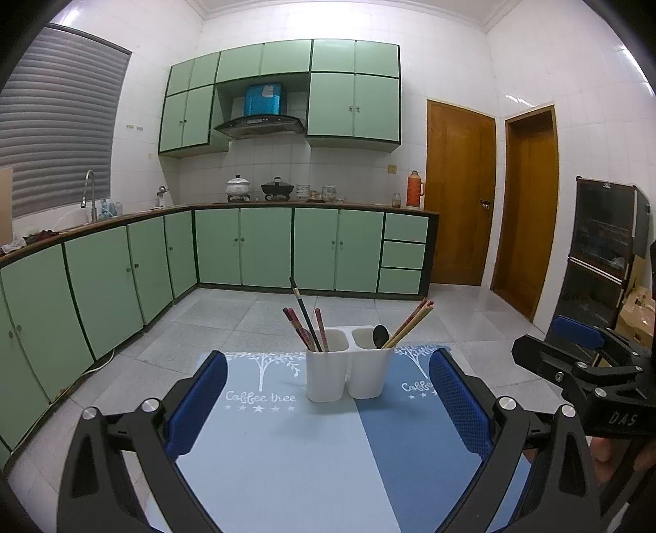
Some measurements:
Query: Looking at this photo, what's the depth of the blue mat near <287, 459>?
A: 206 cm
B: 108 cm
C: 29 cm
D: 56 cm
Result: C
Query: What's the length of the vector from the blue mat near <287, 459> to the spot at pixel <422, 293>?
A: 111 cm
B: 371 cm
C: 203 cm
D: 61 cm
Result: C
Query: Work out how far the dark spoon near <380, 336> is from the camera's viewpoint.
A: 22 cm
B: 44 cm
Result: B
Query: Depth of the spot at pixel <215, 258> from the viewer?
A: 454 cm
B: 211 cm
Result: B
Query: Tell me the distance between the spot at pixel <454, 84> and the dark spoon near <380, 336>.
A: 202 cm
B: 136 cm
C: 298 cm
Result: C
Query: Check whether the distance from the camera to the spot at pixel <491, 167> is below 400 cm.
A: No
B: Yes
Result: B
